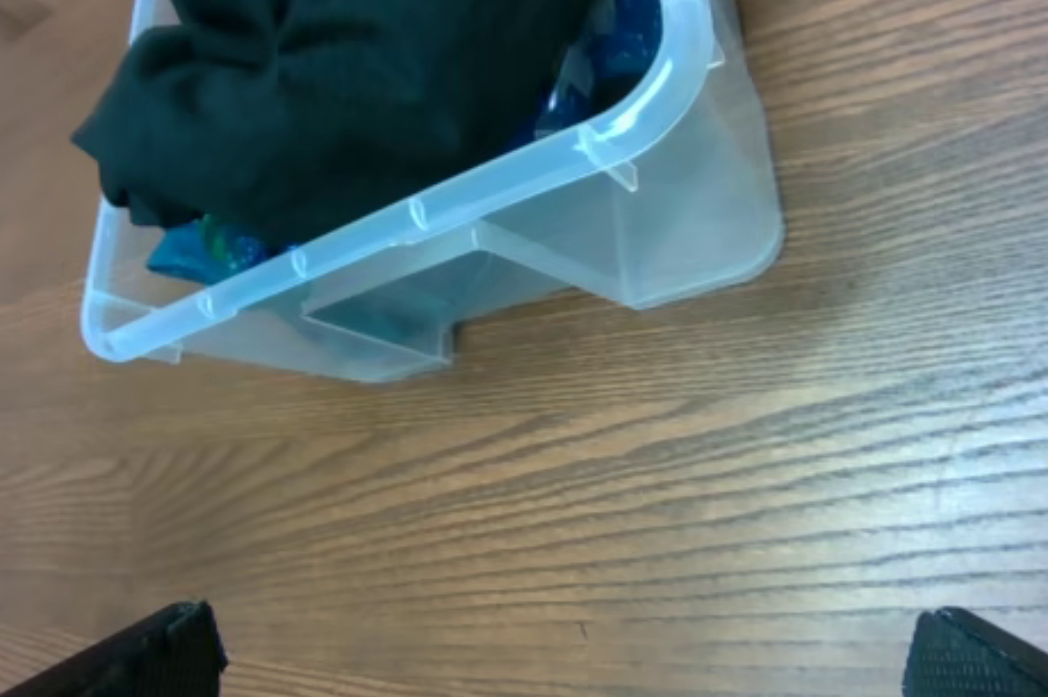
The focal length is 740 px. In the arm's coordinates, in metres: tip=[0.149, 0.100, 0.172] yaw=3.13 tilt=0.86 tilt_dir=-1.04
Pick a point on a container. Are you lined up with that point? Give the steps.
Container: pixel (623, 210)
Where the gripper would land if lowered vertically: (847, 609)
Offset right in the image ≈ -0.042 m
Offset up in the image ≈ 0.123 m
Image right, in the arm's axes = (cos(yaw), sin(yaw)) = (cos(3.13), sin(3.13)) = (-1.000, 0.012)
Image up, in the arm's axes = (-sin(yaw), cos(yaw)) = (-0.012, -1.000)
Move = offset right * image right + offset up * image up = -0.042 * (-1.000, 0.012) + 0.123 * (-0.012, -1.000) = (0.041, -0.124) m
New position = tip + move = (0.149, 0.100) + (0.041, -0.124) = (0.190, -0.024) m
Length of the move = sqrt(0.041^2 + (-0.124)^2) = 0.131 m
Lined up (within 0.02 m)? 0.131 >= 0.02, so no
